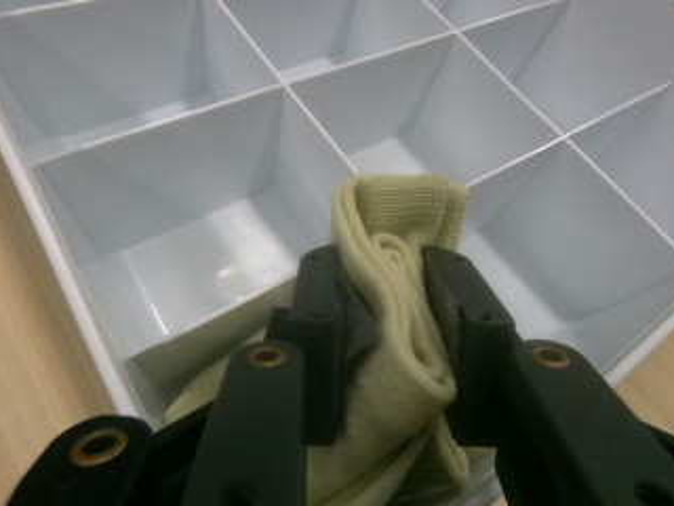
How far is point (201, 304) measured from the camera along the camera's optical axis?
0.166 m

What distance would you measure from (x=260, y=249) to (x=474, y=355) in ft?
0.391

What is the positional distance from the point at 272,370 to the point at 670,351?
0.199 metres

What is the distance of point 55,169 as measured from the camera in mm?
122

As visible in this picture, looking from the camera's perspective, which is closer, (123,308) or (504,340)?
(504,340)

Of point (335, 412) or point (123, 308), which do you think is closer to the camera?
point (335, 412)

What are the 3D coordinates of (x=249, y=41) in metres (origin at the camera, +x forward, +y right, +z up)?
(0.155, -0.030, 0.072)

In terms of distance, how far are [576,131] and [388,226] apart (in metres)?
0.099

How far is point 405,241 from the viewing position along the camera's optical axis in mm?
111

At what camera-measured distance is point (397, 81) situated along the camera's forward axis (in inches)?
7.22

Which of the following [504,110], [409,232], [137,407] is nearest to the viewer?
[137,407]

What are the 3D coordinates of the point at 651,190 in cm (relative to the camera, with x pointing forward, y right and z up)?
(20.9, 14.5, 2.9)

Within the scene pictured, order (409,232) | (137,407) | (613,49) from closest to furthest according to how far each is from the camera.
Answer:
(137,407) < (409,232) < (613,49)

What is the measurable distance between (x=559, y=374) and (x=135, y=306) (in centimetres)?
14.0

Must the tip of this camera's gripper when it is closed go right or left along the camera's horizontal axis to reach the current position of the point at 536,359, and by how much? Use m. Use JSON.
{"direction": "right", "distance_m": 0.021}

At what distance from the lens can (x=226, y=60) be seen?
0.578 feet

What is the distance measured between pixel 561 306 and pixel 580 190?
0.166ft

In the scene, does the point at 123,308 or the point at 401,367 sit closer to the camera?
the point at 401,367

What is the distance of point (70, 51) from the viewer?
0.522 feet

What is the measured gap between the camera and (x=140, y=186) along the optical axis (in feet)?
0.483

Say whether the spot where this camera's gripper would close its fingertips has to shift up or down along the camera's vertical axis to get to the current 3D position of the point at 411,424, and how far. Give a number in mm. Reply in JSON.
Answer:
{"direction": "down", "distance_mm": 23}

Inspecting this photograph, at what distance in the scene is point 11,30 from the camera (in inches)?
5.61

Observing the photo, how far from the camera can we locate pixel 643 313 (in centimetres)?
14.2

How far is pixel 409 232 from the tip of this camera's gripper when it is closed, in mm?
14

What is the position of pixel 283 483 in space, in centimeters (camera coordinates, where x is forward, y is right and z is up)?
(4.7, -0.6, -2.4)

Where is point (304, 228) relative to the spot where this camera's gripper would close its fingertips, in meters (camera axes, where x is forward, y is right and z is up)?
(0.074, -0.022, 0.016)

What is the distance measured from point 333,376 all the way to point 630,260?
0.439ft
